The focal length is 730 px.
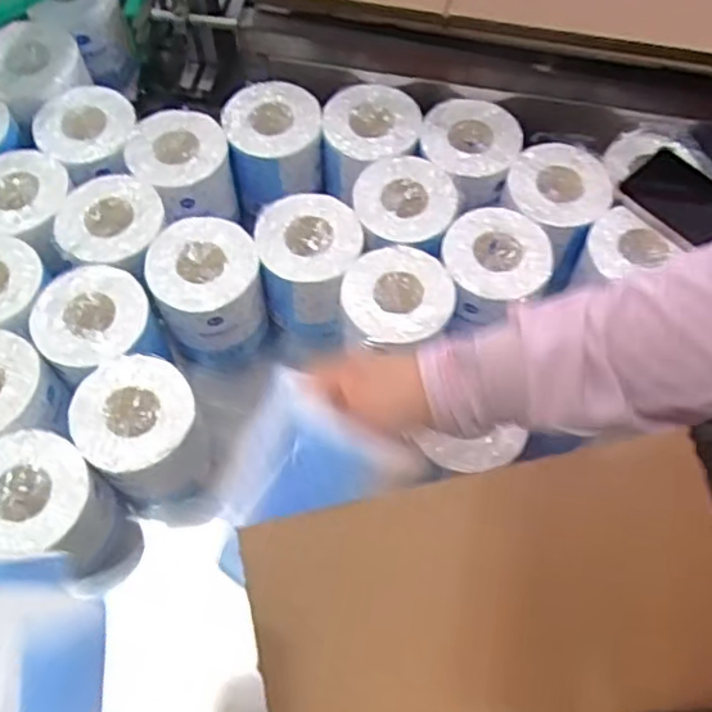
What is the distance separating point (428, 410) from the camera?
446mm

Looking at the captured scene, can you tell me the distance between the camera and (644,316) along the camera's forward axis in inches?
15.20

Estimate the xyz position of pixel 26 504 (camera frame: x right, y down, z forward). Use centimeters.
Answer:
(-24.6, 11.1, 54.6)

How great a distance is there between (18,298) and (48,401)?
0.311 feet

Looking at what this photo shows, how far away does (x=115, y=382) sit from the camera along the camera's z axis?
1.952 feet

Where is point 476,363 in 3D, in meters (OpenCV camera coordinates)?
(0.070, 0.004, 0.423)

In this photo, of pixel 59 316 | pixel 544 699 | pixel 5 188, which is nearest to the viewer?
pixel 544 699

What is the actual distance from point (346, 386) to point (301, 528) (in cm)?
17.6

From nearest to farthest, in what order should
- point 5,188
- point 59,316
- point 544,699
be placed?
point 544,699 < point 59,316 < point 5,188

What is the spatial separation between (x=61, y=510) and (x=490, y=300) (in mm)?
390

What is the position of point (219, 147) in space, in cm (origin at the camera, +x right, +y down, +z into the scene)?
(-13.3, -20.2, 70.8)

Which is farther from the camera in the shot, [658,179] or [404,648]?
[658,179]

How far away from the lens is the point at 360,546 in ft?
0.97

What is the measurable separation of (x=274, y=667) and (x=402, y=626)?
55 mm

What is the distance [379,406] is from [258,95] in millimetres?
422

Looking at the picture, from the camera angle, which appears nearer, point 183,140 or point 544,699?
point 544,699

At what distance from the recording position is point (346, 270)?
0.65 metres

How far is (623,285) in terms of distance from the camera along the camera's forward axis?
0.40m

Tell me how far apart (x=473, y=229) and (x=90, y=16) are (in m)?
0.46

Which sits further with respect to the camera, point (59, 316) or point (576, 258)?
point (576, 258)

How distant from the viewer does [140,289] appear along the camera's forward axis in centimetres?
63.3

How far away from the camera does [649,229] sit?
67.1cm

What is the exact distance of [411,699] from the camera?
0.28 m
